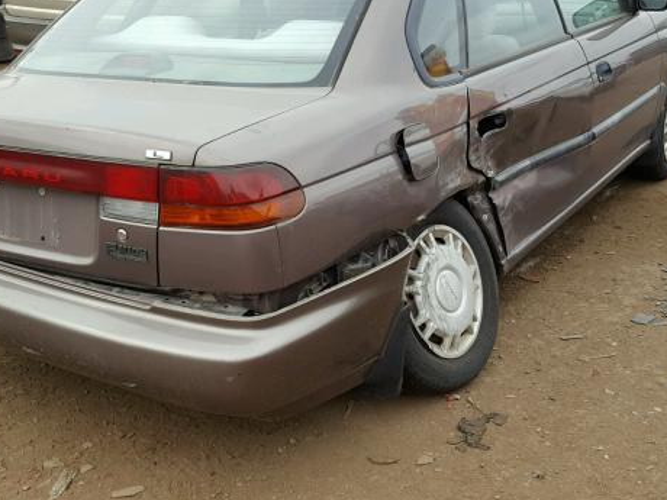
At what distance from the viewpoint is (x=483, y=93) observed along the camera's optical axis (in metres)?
3.07

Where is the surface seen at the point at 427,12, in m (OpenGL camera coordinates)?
(0.30, 0.77, -2.96)

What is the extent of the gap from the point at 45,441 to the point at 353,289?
1146mm

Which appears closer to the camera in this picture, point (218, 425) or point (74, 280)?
point (74, 280)

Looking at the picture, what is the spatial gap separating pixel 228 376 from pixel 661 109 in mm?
3541

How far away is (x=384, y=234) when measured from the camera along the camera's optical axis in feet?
8.48

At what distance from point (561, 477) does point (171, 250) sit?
1307 mm

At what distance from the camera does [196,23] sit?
119 inches

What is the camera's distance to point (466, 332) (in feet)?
10.3

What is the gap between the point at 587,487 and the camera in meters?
2.62

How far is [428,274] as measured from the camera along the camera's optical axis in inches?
116

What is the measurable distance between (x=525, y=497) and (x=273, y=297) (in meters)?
0.93

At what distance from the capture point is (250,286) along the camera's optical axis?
224 cm

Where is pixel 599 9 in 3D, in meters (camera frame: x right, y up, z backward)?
(1.23, 1.11, -4.26)

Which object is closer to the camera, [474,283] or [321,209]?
[321,209]

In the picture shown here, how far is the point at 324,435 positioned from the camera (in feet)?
9.47

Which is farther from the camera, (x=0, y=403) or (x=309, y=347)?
(x=0, y=403)

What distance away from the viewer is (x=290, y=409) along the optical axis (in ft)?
8.03

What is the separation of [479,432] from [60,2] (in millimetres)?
5254

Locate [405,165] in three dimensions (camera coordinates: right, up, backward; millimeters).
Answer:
(208, 244, -2654)

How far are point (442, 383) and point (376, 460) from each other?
0.39m
